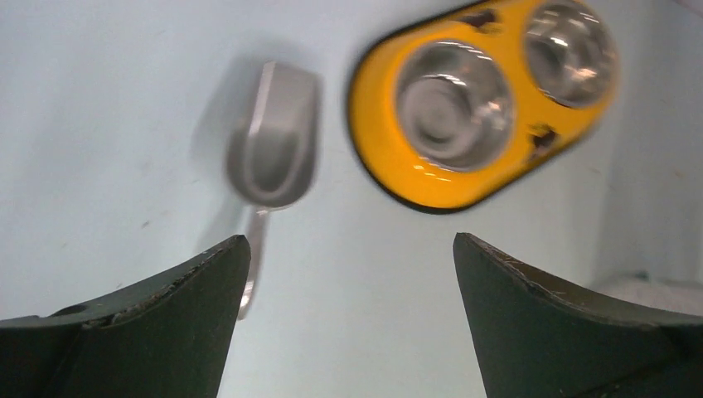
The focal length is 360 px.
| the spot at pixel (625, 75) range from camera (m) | 0.499 |
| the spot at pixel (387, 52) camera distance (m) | 0.368 |
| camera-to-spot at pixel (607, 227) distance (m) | 0.463 |
